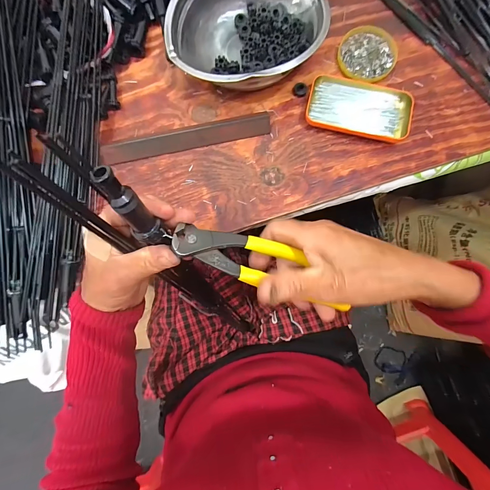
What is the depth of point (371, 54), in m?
0.418
